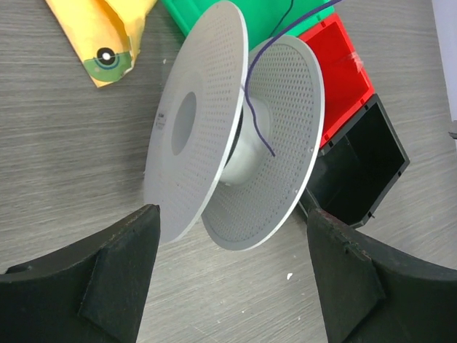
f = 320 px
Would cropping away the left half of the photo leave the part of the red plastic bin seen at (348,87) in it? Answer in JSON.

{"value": "yes"}

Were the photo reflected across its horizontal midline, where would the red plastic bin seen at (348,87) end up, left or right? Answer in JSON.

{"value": "right"}

